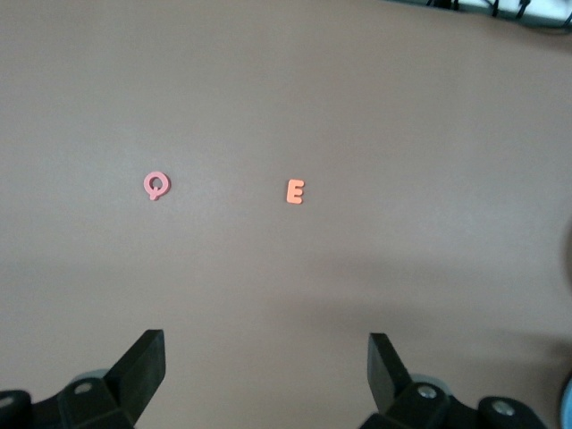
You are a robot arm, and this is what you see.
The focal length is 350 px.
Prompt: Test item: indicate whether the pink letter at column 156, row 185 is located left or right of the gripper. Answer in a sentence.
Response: Relative to my fingers, the pink letter at column 156, row 185 is on my left.

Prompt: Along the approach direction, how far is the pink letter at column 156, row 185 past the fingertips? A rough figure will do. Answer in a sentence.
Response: Ignoring sideways offset, the pink letter at column 156, row 185 is ahead of the fingertips along the tool axis by 32cm.

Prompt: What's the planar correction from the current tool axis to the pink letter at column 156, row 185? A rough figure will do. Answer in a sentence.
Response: Aligning the claw with the pink letter at column 156, row 185 in the gripper frame takes 17cm to the left and 8cm up.

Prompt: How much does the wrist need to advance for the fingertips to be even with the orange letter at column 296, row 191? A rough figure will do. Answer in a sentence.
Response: Along the gripper's pointing direction, the orange letter at column 296, row 191 lies ahead of the fingertips by 32cm.

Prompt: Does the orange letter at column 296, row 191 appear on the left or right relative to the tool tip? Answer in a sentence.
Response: Horizontally, the orange letter at column 296, row 191 is offset from the gripper to the right.

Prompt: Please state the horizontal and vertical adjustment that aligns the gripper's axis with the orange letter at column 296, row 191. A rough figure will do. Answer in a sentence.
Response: Aligning the claw with the orange letter at column 296, row 191 in gripper coordinates takes 2cm to the right and 7cm up.

